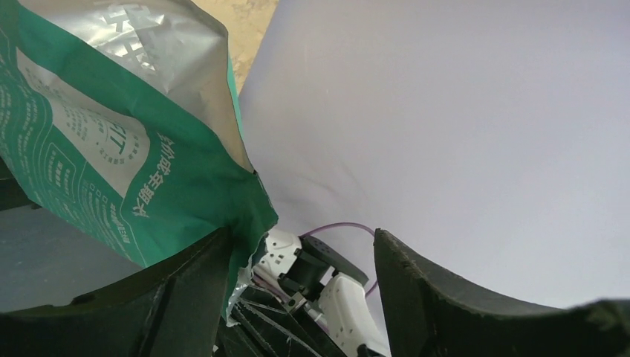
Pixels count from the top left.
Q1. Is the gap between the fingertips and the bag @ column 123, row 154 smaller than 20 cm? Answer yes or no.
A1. yes

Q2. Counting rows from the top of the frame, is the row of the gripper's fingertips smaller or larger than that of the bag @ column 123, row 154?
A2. larger

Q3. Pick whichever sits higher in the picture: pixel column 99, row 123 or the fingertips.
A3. pixel column 99, row 123

